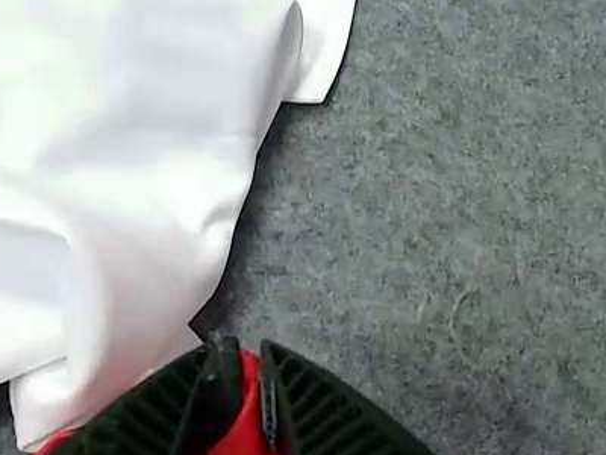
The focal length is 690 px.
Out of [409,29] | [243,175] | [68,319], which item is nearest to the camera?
[68,319]

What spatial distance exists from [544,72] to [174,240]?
176mm

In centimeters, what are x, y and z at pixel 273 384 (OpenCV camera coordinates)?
(-0.5, 2.8, 12.3)

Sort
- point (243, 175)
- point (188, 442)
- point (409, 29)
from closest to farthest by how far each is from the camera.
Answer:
point (188, 442) → point (243, 175) → point (409, 29)

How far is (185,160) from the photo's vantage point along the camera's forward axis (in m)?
0.221

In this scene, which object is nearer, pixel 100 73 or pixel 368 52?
pixel 100 73

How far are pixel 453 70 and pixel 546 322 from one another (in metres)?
0.106

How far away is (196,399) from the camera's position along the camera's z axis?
116 mm

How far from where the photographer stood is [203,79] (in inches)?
8.92

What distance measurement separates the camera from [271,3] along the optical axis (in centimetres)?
24.3

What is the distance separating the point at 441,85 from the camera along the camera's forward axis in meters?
0.283

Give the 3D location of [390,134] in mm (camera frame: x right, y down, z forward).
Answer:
(34, -36, 273)

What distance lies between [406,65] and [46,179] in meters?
0.152

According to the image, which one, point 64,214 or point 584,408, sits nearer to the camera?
point 64,214

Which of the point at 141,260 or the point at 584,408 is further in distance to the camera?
the point at 584,408

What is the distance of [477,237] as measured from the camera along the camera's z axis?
0.266 metres

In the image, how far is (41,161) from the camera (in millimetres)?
202

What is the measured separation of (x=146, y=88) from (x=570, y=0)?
0.194 meters

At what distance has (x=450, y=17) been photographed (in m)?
0.293

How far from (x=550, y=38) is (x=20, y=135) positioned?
21.7 cm

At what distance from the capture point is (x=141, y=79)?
0.716 feet

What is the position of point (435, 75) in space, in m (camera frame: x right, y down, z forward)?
(0.054, -0.062, 0.284)

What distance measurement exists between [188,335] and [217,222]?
3.8 cm
